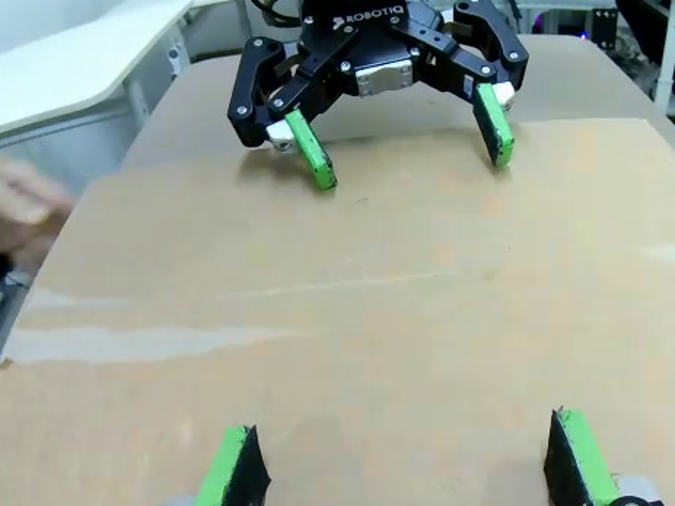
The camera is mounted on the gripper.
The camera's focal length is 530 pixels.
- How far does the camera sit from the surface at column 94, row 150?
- about 1759 mm
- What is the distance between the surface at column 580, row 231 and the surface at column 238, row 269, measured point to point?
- about 147 mm
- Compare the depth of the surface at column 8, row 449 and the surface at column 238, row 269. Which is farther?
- the surface at column 238, row 269
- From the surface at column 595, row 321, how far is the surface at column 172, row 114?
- about 557 mm
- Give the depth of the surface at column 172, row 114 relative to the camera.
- about 605 mm
